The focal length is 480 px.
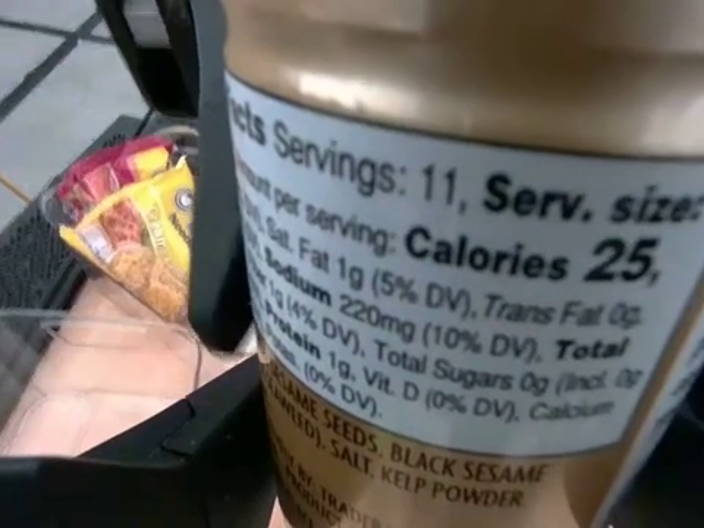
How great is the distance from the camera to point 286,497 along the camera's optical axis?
78 millimetres

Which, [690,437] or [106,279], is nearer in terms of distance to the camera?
[690,437]

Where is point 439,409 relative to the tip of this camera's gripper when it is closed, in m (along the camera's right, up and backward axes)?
(-0.007, 0.005, 0.059)

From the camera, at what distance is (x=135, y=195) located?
42.3 cm

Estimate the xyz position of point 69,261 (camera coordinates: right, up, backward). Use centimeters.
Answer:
(-28.1, 0.2, -48.7)

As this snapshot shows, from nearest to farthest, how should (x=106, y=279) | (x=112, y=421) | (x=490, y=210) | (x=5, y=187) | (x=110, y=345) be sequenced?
(x=490, y=210)
(x=112, y=421)
(x=110, y=345)
(x=106, y=279)
(x=5, y=187)

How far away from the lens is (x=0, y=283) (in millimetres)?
798

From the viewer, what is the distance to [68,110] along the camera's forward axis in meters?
1.987

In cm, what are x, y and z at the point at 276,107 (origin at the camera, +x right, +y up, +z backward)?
(-0.7, 1.4, -4.3)

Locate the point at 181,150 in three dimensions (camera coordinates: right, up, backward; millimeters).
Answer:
(-161, 108, -459)

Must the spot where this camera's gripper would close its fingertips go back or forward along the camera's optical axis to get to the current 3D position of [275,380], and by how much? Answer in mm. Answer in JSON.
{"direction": "back", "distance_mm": 44}

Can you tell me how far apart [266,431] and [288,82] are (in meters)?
0.060

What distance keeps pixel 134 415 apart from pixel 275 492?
15.14 inches

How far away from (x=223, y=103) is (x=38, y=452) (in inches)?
16.97

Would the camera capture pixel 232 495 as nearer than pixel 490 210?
No

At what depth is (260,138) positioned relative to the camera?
0.152 feet

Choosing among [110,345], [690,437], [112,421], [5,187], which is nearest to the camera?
[690,437]

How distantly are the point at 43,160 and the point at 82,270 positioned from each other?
161.0 cm

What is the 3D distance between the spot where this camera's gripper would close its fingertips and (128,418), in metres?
0.387

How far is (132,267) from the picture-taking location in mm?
416

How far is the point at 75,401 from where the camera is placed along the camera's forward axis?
0.420 m

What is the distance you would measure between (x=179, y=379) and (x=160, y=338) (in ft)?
0.162

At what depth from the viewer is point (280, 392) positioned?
0.210 feet

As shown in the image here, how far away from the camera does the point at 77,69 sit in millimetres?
2176

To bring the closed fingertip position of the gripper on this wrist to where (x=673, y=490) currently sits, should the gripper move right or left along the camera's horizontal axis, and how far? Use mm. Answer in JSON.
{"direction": "right", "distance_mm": 30}

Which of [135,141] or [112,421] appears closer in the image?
[112,421]

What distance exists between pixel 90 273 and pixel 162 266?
4.49 inches
